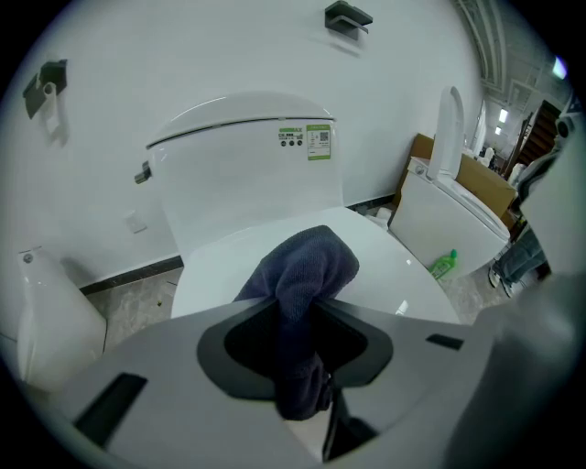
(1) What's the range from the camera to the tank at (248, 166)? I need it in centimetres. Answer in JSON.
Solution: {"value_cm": 22.9}
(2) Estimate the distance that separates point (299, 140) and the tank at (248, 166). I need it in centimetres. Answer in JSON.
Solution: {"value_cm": 11.0}
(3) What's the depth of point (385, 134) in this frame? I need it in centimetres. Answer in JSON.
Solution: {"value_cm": 61.6}
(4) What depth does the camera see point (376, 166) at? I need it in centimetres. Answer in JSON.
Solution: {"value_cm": 75.6}
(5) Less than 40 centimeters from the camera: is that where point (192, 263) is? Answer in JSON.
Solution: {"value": true}
